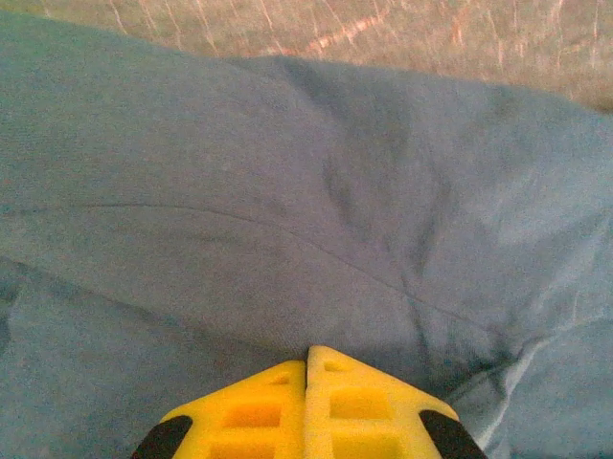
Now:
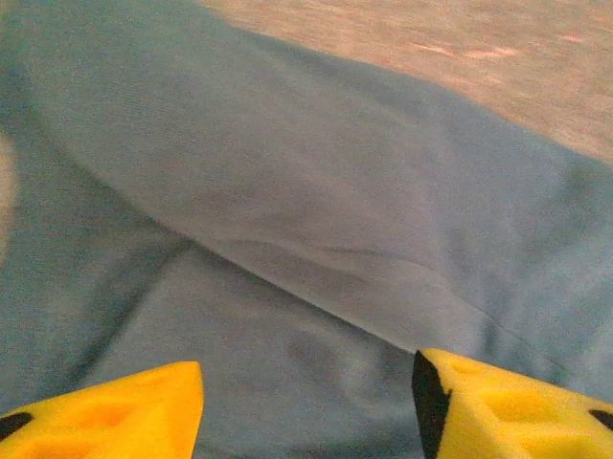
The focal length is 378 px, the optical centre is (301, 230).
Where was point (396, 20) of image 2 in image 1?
[214, 33]
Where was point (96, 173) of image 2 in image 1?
out of view
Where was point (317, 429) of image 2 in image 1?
out of view
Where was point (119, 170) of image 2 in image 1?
out of view
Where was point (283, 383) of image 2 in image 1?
hidden
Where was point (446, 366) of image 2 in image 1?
on the gripper
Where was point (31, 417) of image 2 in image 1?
on the gripper
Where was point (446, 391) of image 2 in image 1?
on the gripper
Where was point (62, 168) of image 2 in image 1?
out of view
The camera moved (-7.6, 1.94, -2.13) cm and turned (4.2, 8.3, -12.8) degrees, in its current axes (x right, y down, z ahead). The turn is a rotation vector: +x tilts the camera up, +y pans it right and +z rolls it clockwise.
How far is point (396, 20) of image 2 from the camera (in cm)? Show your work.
Match in image 1: (214, 33)
Lens distortion: small
With the camera's turn undone = (214, 33) rotated by (-4.2, -8.3, 12.8) degrees = (203, 40)
Disparity in x = 203 - 396 = -193 px
Pixels from centre = 203 - 301 = -98 px
Depth = (focal length × move right - pixels from centre × move ahead) / disparity = (378 × (-7.6) - (-98) × (-2.13)) / (-193) = (-2872.8 - 208.74) / (-193) = -3081.54 / (-193) = 16.0 cm
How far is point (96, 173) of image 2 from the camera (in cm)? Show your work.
Match in image 1: out of view, so can't triangulate
Depth ≈ 13.5 cm
